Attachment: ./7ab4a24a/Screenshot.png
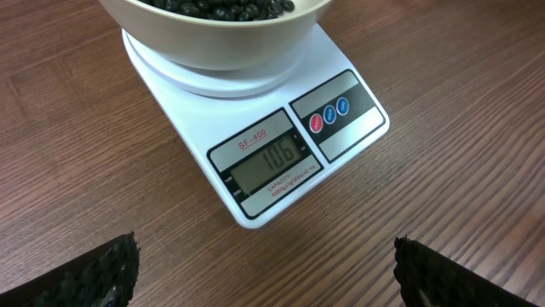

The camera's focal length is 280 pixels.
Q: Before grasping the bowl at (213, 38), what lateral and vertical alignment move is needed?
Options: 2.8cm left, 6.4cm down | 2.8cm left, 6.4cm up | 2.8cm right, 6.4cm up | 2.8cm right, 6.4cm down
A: 2.8cm left, 6.4cm up
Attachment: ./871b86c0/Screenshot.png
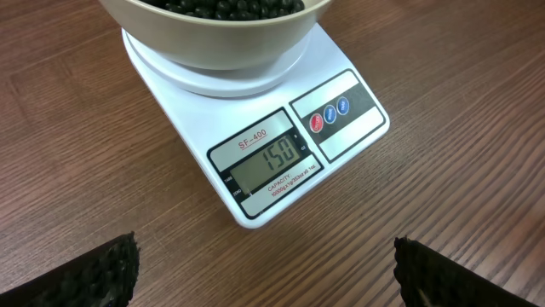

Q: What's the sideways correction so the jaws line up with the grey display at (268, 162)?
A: 0.3cm left
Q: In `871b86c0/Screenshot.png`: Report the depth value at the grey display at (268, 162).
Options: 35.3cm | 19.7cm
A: 19.7cm
